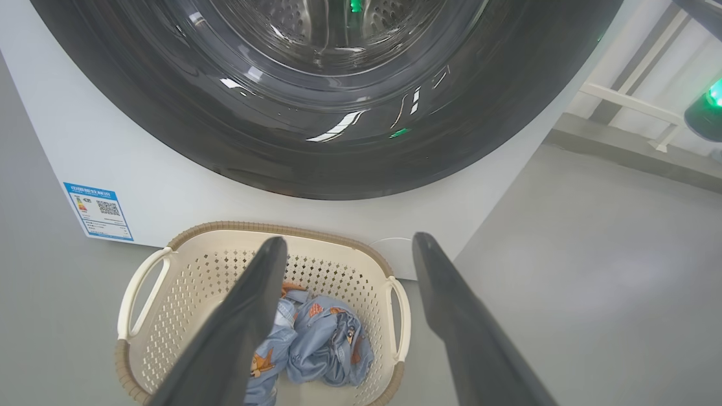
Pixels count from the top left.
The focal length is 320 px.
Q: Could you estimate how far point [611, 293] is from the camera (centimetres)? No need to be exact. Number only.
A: 71
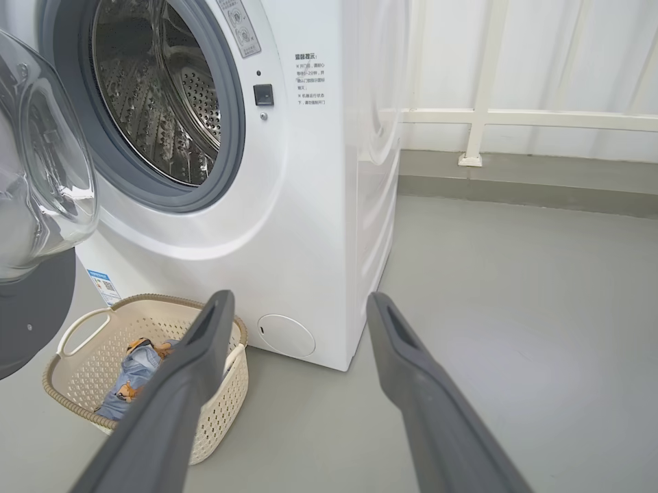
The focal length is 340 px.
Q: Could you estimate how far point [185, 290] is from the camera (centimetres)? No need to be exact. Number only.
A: 58
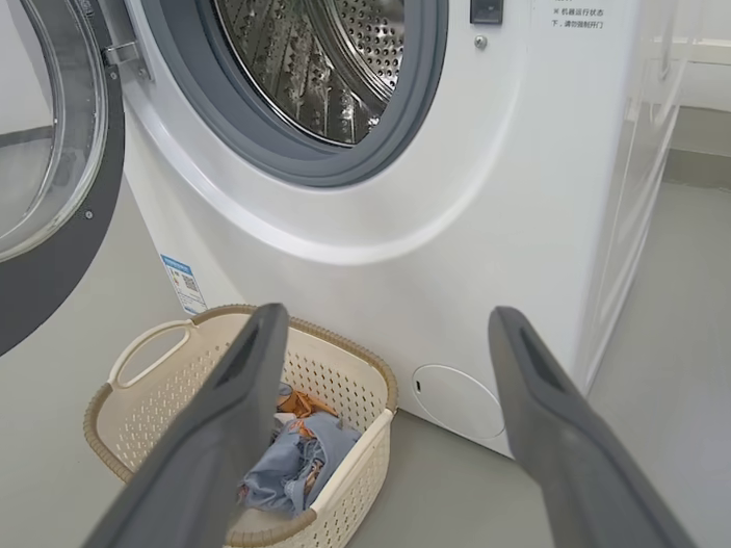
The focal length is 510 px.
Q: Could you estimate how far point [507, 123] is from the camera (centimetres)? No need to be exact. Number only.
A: 33
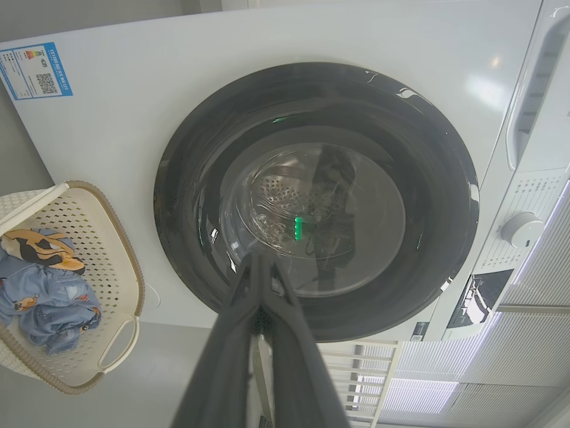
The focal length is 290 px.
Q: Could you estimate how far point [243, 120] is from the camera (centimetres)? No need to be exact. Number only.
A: 36
